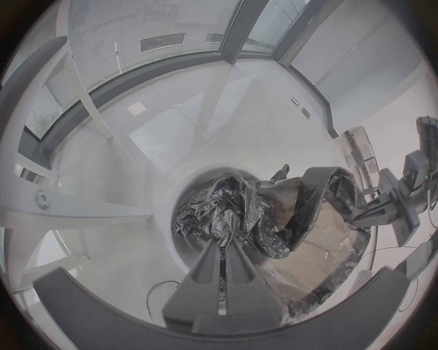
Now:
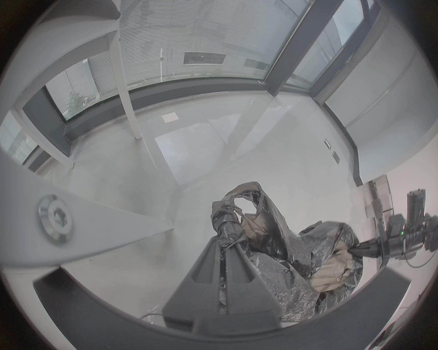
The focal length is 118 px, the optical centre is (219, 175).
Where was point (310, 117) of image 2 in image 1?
[274, 79]
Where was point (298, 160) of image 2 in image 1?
[262, 118]
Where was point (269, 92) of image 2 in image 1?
[227, 62]
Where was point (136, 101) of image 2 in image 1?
[97, 100]
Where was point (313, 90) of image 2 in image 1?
[276, 53]
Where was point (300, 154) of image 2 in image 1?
[264, 113]
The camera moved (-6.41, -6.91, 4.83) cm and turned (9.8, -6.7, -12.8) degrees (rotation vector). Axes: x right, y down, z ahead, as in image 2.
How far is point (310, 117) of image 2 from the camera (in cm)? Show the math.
Match in image 1: (274, 79)
Lens distortion: too large to triangulate
Depth by eye ≈ 100.2 cm
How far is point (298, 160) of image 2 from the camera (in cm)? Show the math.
Match in image 1: (262, 118)
Lens distortion: too large to triangulate
Depth by eye ≈ 60.4 cm
